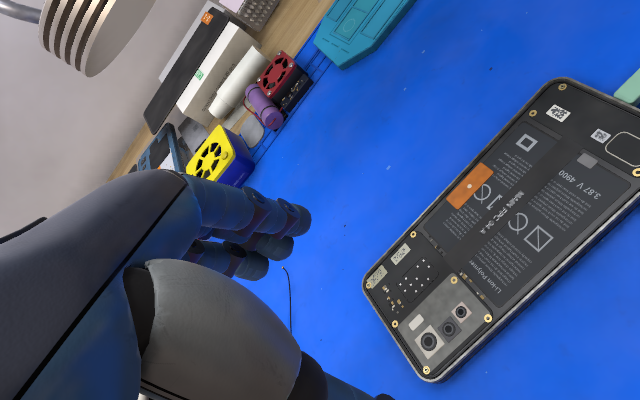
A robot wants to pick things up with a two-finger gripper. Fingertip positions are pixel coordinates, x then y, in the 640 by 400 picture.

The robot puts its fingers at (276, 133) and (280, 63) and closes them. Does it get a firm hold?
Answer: Yes

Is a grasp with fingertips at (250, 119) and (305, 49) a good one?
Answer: Yes

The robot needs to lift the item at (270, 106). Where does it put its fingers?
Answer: [[256, 122], [309, 57]]

